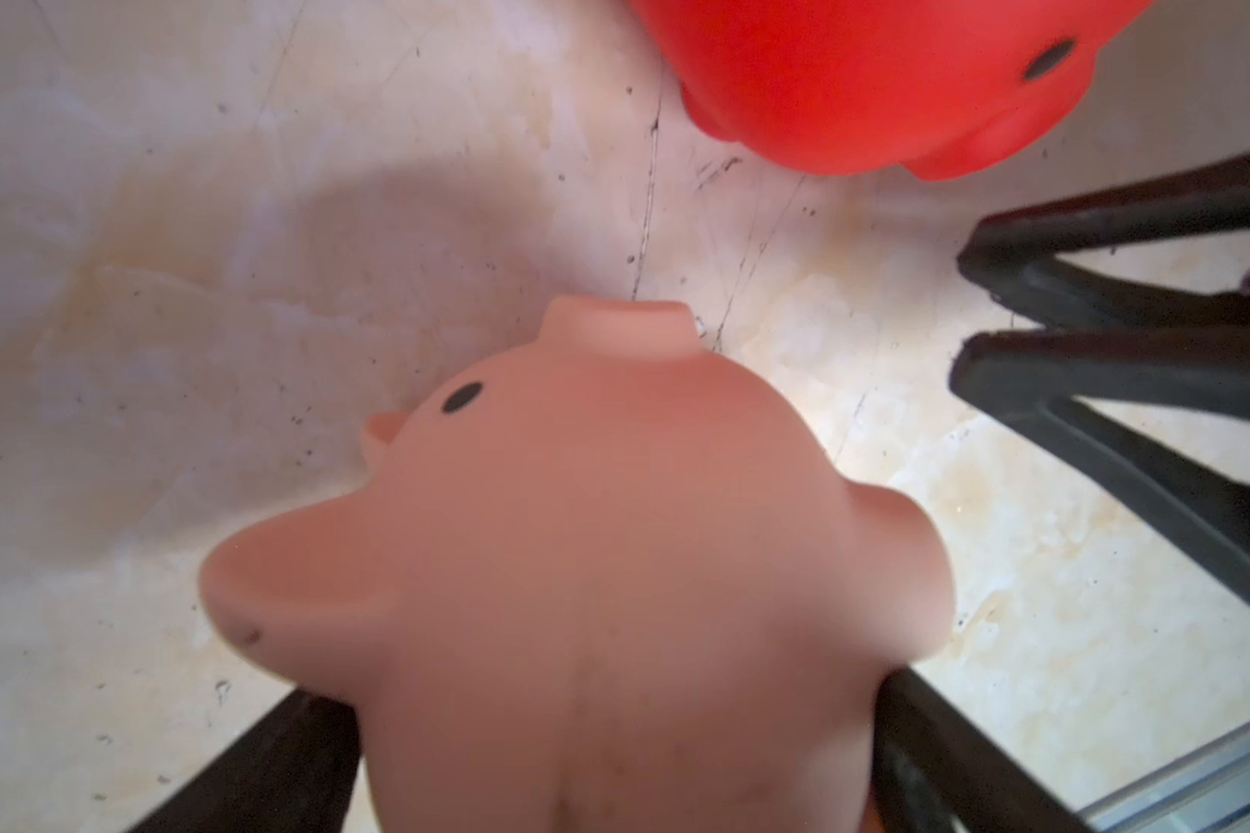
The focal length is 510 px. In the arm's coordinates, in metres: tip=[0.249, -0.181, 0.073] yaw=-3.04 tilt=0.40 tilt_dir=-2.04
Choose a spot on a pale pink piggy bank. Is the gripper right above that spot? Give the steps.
Pale pink piggy bank: at (659, 643)
Spot straight below the gripper: (609, 679)
Offset right in the picture ≈ 0.000 m
Offset up in the picture ≈ 0.024 m
Picture right, in the arm's axes = (cos(yaw), sin(yaw)) = (cos(-3.04), sin(-3.04)) = (-0.995, -0.101)
Picture up, in the arm's axes = (-sin(yaw), cos(yaw)) = (0.101, -0.995)
Move = offset right × picture right + offset up × picture up = 0.000 × (-0.995, -0.101) + 0.024 × (0.101, -0.995) = (0.002, -0.024) m
New position = tip + move = (0.249, -0.181) + (0.002, -0.024) = (0.251, -0.205) m
Distance to move = √(0.002² + (-0.024)²) = 0.024 m
Lined up (within 0.02 m)? 0.024 ≥ 0.02, so no
